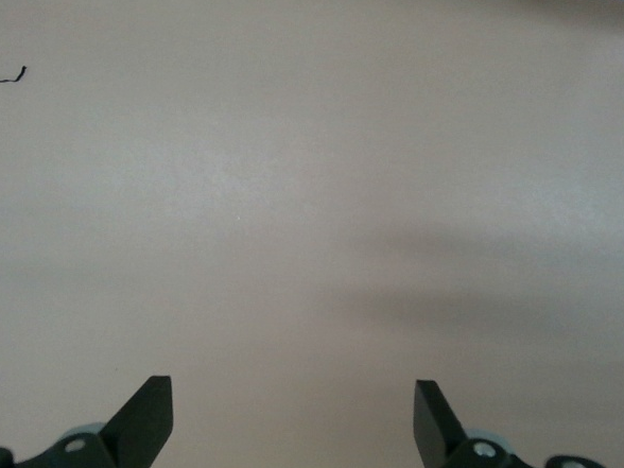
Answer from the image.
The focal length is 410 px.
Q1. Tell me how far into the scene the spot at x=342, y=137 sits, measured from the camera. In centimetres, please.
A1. 53.6

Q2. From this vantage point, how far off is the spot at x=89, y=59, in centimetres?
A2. 54.3

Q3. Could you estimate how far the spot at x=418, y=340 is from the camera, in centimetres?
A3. 54.6

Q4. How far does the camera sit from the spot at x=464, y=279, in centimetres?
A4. 53.9

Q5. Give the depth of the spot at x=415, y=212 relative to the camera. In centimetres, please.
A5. 53.8

